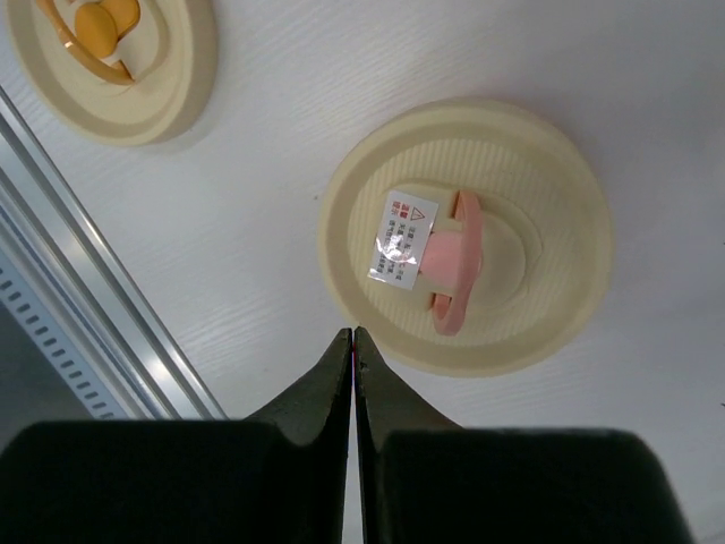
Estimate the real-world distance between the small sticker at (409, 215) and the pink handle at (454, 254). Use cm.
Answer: 2.3
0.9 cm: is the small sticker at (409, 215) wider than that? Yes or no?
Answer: Yes.
